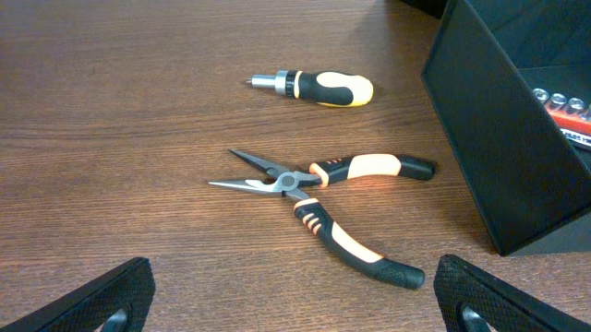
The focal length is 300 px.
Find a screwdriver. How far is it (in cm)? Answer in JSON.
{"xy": [337, 88], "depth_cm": 25.1}
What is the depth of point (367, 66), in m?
0.305
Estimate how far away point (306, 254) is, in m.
0.202
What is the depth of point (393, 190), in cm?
22.6
